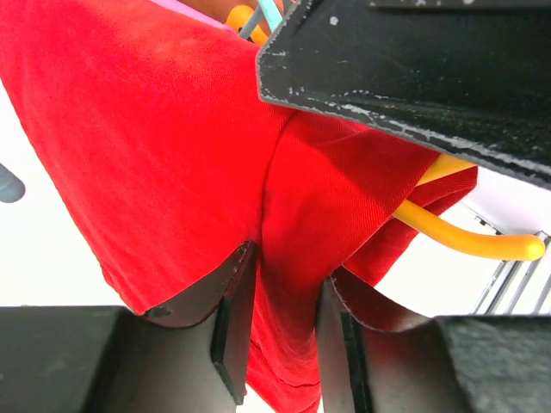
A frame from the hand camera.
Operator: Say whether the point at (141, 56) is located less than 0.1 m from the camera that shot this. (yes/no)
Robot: no
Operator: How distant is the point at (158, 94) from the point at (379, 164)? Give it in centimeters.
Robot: roughly 11.2 cm
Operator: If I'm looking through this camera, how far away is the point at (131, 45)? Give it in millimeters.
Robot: roughly 168 mm
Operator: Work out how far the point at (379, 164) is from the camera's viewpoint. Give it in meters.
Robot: roughly 0.103 m
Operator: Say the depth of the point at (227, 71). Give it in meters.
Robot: roughly 0.136 m
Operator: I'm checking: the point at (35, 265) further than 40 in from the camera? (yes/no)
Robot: no
